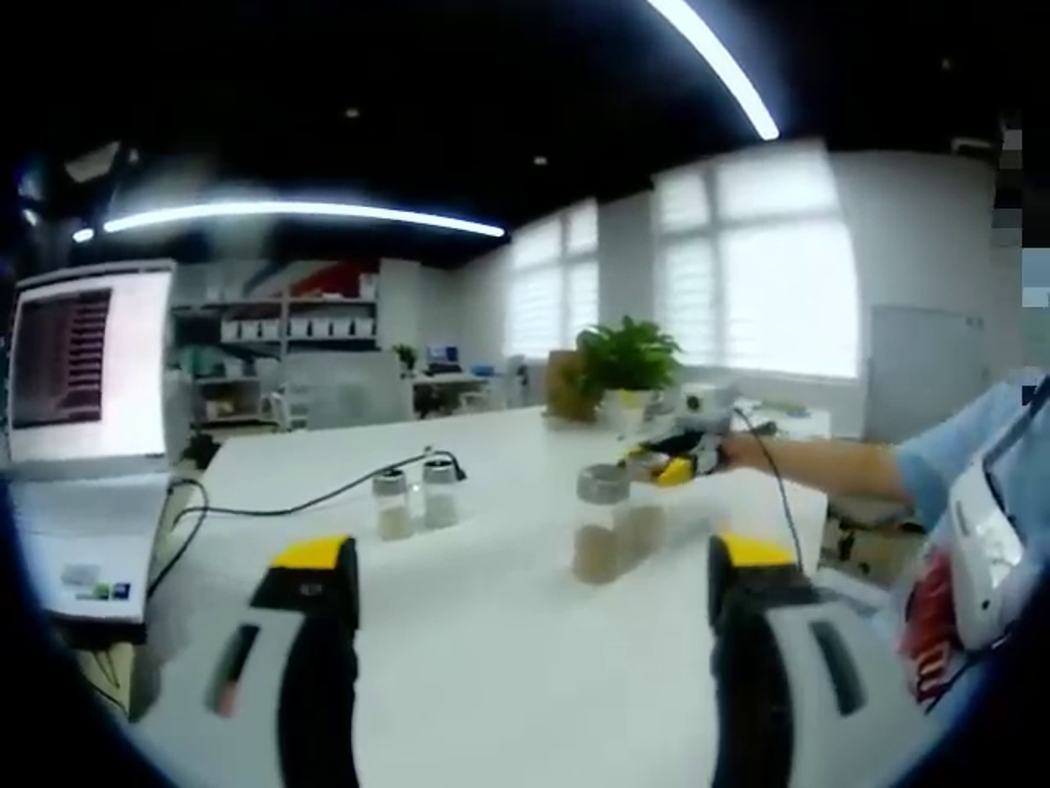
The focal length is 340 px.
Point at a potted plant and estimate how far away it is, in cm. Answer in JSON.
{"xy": [629, 361], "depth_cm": 104.4}
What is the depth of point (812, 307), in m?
1.71
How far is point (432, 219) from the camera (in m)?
3.52
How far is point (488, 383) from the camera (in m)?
3.17
